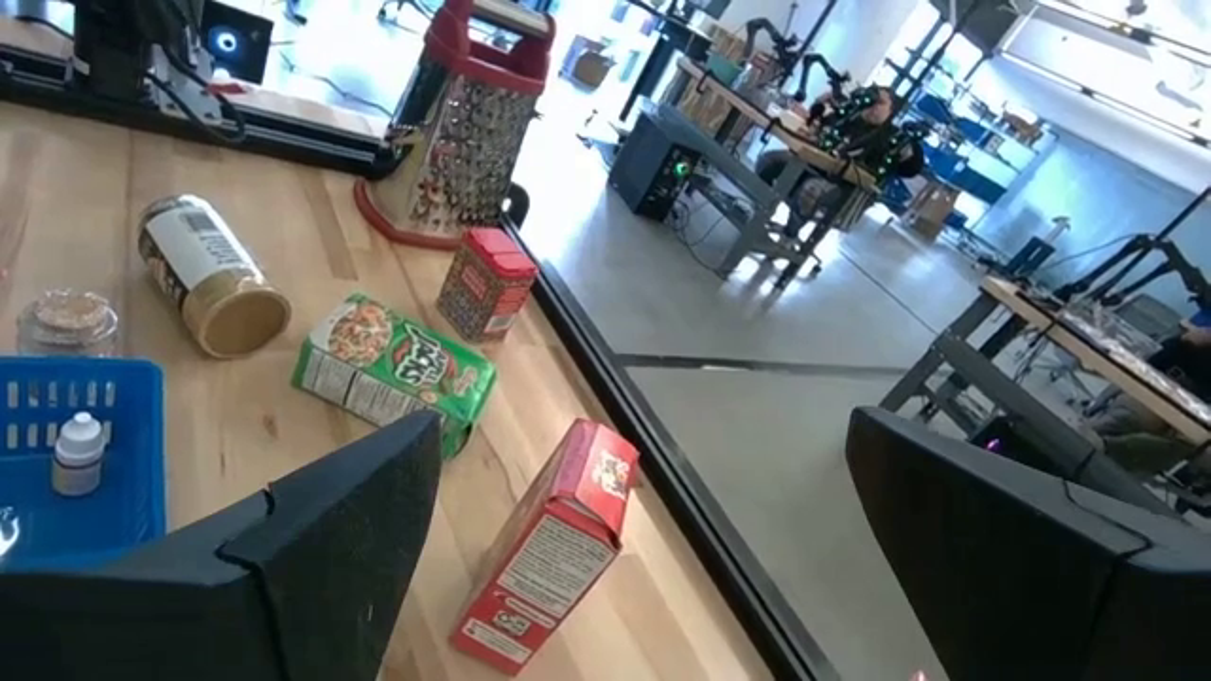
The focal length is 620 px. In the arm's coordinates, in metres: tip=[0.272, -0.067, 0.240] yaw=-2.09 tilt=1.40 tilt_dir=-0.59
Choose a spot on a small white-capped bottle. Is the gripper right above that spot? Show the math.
Small white-capped bottle: pixel (78, 451)
Where the gripper would land: below the image
Gap right in the image ≈ -0.187 m
Gap up in the image ≈ 0.132 m
Image right, in the arm's axes = (cos(yaw), sin(yaw)) = (cos(-2.09), sin(-2.09)) = (-0.496, -0.868)
Image up, in the arm's axes = (-sin(yaw), cos(yaw)) = (0.868, -0.496)
Move = gap right × image right + gap up × image up = -0.187 × (-0.496, -0.868) + 0.132 × (0.868, -0.496) = (0.207, 0.097) m
New position = tip + move = (0.272, -0.067) + (0.207, 0.097) = (0.479, 0.030) m
Distance to move = √(0.207² + 0.097²) = 0.229 m
Lined up (within 0.02 m)? 0.229 ≥ 0.02, so no
